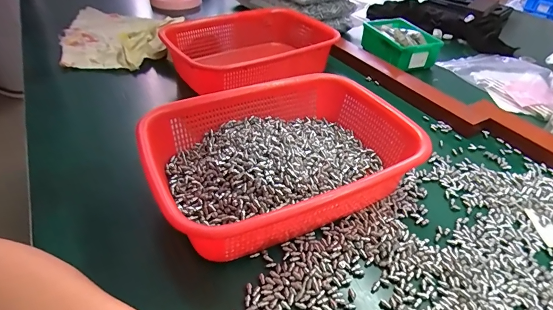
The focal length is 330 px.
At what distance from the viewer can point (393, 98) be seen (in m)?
0.596

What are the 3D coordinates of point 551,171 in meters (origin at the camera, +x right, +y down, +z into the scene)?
(0.355, 0.021, 0.432)

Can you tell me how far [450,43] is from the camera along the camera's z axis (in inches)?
31.34

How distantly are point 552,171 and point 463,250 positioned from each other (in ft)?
0.687

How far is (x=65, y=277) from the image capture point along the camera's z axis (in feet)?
0.783

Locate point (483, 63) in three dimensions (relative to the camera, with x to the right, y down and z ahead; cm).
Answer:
(41.4, -18.2, 66.8)

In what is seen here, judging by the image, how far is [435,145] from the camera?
47.0 centimetres

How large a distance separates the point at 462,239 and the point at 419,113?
25.3cm

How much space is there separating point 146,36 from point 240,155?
426 millimetres

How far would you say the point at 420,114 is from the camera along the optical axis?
1.771 ft

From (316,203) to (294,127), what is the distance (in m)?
0.187

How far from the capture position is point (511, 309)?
289mm

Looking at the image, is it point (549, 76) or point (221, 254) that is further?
point (549, 76)

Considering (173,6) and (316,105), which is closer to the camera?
(316,105)

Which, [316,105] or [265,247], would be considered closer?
[265,247]

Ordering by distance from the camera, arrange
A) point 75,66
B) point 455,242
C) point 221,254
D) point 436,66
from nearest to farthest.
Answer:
point 221,254, point 455,242, point 75,66, point 436,66

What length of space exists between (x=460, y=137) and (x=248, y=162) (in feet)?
1.086

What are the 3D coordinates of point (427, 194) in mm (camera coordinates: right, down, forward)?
(179, 46, 396)

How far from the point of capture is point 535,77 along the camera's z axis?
60.3 centimetres

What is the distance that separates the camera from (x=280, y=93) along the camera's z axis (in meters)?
0.451

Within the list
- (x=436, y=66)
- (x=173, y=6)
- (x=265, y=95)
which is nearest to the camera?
(x=265, y=95)

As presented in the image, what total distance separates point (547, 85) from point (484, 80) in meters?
0.099

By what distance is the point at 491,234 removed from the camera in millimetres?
351
